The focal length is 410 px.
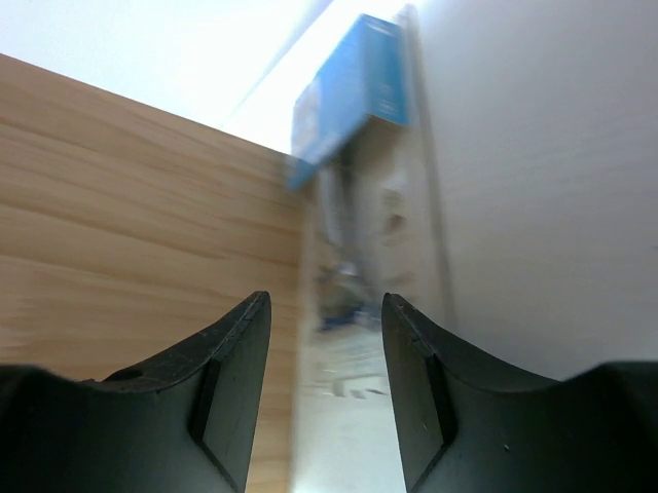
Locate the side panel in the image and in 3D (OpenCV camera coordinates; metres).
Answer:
(123,205), at (-0.096, -0.019, 0.190)

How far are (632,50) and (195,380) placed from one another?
0.131 meters

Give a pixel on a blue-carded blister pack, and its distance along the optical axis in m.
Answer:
[355,113], 0.177 m

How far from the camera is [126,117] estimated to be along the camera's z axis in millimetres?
197

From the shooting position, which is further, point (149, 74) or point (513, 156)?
point (149, 74)

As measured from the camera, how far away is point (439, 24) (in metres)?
0.173

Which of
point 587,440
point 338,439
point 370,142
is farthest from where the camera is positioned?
point 370,142

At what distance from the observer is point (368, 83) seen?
17.7cm

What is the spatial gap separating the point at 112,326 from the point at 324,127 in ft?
0.443

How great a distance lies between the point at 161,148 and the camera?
0.204 m

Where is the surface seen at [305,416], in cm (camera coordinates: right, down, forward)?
(-1.1, 8.6, 20.2)

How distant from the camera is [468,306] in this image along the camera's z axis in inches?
5.20

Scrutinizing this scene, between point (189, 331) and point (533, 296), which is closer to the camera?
point (533, 296)

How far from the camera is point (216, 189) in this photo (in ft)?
0.713

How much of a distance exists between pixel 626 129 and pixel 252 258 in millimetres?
174

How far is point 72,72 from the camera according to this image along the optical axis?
0.412m

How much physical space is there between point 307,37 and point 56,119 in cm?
19.3

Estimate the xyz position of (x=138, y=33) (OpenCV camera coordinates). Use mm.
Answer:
(-163, -184, 347)

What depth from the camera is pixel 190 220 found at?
0.207 meters
